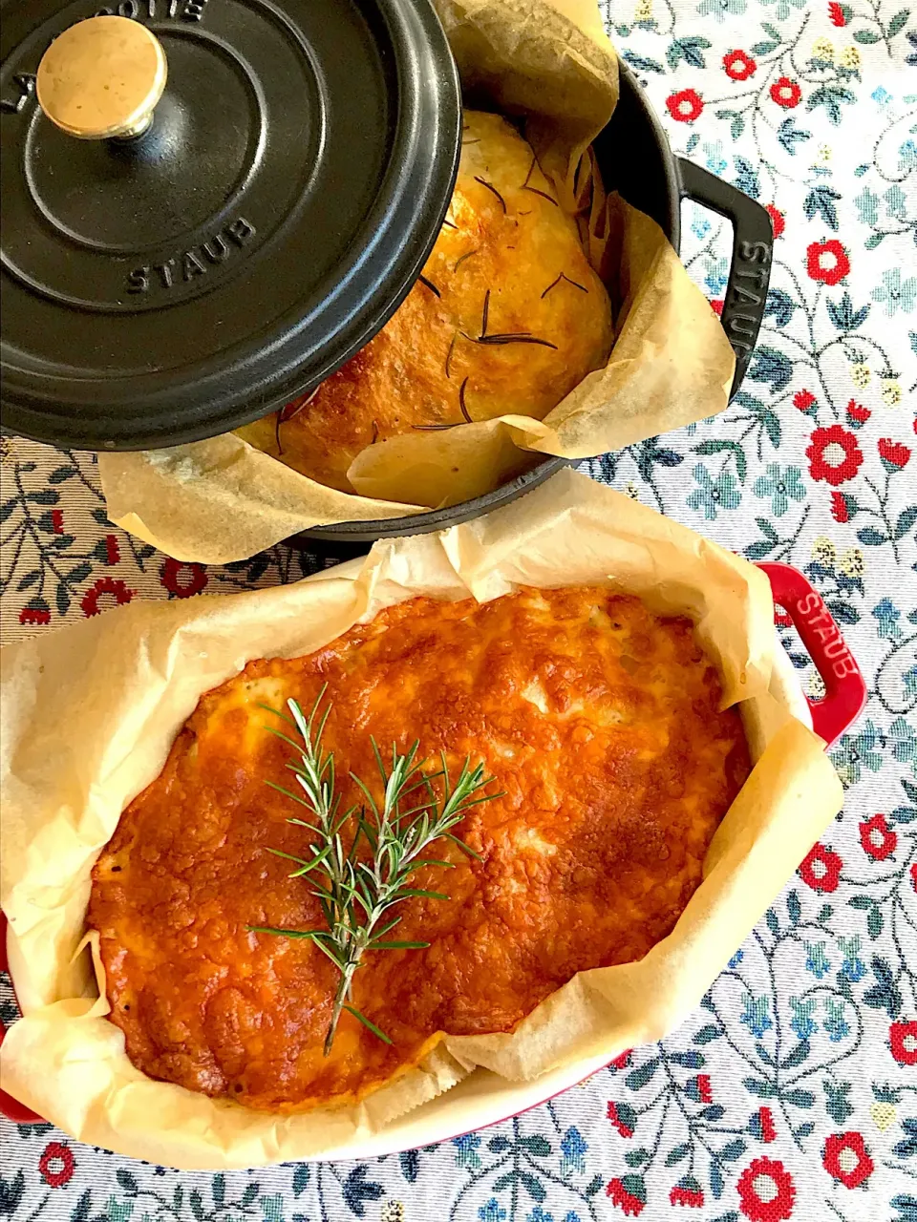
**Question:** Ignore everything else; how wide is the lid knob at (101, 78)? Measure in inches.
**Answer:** Around 1.5 inches.

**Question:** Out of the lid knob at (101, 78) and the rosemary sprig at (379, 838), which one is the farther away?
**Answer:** The rosemary sprig.

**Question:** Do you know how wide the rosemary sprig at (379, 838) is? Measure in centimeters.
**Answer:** Around 7.1 centimeters.

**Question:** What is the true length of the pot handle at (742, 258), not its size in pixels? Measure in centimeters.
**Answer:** Around 7.4 centimeters.

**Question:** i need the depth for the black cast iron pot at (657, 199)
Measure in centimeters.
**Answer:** Around 58.6 centimeters.

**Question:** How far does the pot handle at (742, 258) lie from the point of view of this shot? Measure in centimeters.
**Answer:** Around 56.6 centimeters.

